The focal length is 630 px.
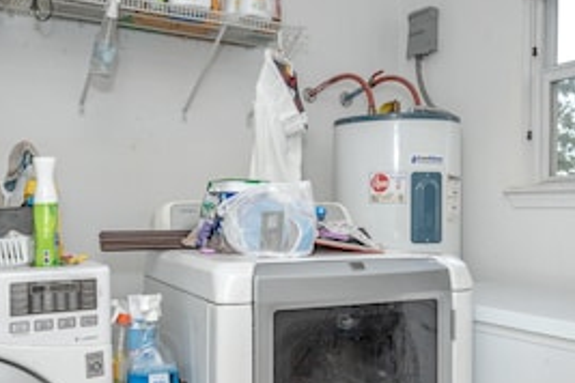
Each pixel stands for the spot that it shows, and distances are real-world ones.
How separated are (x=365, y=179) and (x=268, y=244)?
2.32 feet

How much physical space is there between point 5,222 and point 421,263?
3.45ft

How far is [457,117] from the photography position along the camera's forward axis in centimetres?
251

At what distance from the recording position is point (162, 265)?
1.79m

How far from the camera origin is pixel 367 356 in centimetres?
159

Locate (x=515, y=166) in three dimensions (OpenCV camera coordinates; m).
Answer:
(0.88, -0.09, 2.40)

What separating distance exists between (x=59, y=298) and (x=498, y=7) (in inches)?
78.9

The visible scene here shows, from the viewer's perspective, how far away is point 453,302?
1642 mm

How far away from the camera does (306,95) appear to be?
106 inches

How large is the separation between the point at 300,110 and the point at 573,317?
3.59ft

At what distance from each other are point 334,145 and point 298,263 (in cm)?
112

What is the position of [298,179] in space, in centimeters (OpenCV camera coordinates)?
(4, -4, 214)

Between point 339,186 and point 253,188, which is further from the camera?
point 339,186

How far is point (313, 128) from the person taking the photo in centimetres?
273

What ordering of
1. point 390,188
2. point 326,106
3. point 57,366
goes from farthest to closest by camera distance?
1. point 326,106
2. point 390,188
3. point 57,366

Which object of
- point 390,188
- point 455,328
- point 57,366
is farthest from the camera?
point 390,188

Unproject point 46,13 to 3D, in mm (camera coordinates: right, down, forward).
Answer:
(-812, -595, 2142)

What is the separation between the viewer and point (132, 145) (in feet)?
7.57

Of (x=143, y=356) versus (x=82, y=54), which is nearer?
(x=143, y=356)

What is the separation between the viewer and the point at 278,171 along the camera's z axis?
2122 millimetres

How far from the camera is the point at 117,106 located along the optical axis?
7.50 ft

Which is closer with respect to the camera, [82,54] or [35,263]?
[35,263]

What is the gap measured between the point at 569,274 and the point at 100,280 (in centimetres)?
161
